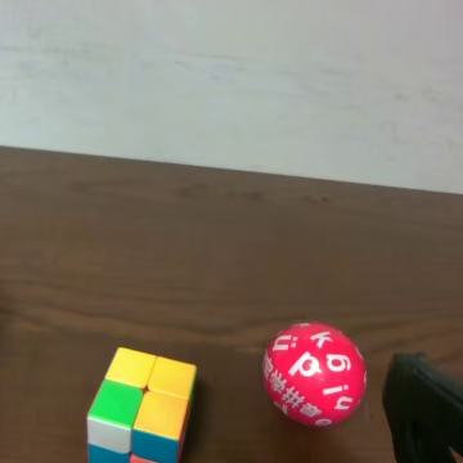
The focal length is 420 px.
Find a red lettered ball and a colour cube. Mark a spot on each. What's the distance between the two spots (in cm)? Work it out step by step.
Red lettered ball: at (315, 374), depth: about 24.1 cm
Colour cube: at (138, 416), depth: about 21.2 cm
Gap across the image: about 10.0 cm
Depth gap = 24.1 - 21.2 = 2.9 cm
Distance = sqrt(gap across the image^2 + depth gap^2) = sqrt(10.0^2 + 2.9^2) = 10.4 cm
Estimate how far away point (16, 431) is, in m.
0.252
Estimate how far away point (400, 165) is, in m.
0.602
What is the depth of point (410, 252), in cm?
46.7
